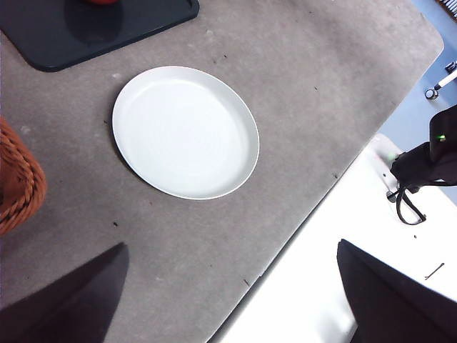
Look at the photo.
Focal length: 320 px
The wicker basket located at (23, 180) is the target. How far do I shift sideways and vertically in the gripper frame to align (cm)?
Move the gripper 17.4cm to the left and 3.0cm down.
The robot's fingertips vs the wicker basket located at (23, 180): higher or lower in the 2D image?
In the 2D image, the robot's fingertips appear lower than the wicker basket located at (23, 180).
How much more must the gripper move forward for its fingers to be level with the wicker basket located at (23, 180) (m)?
Approx. 0.144m.
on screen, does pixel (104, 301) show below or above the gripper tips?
Pixel (104, 301) appears below the gripper tips in the image.
